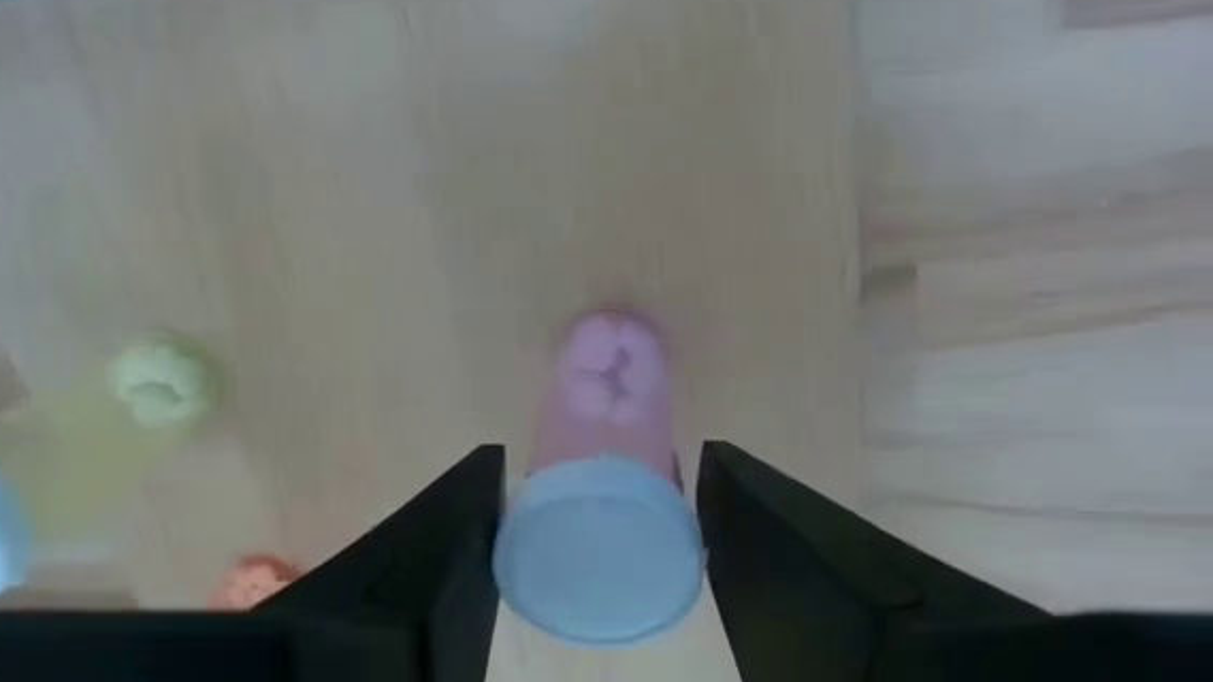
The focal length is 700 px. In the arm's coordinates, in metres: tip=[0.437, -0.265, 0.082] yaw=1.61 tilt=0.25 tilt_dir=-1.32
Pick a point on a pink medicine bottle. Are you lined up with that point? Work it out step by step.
Pink medicine bottle: at (593, 476)
Spot straight below the gripper: (608, 469)
Offset right in the picture ~ 0.000 m
Offset up in the picture ~ 0.012 m
Picture right, in the arm's axes = (cos(yaw), sin(yaw)) = (cos(1.61), sin(1.61)) = (-0.039, 0.999)
Picture up, in the arm's axes = (-sin(yaw), cos(yaw)) = (-0.999, -0.039)
Move = offset right * picture right + offset up * picture up = 0.000 * (-0.039, 0.999) + 0.012 * (-0.999, -0.039) = (-0.012, 0.000) m
Goal = tip + move = (0.437, -0.265) + (-0.012, 0.000) = (0.425, -0.265) m
Distance to move = sqrt((-0.012)**2 + 0.000**2) = 0.012 m
Lined up (within 0.02 m)? 0.012 < 0.02, so yes
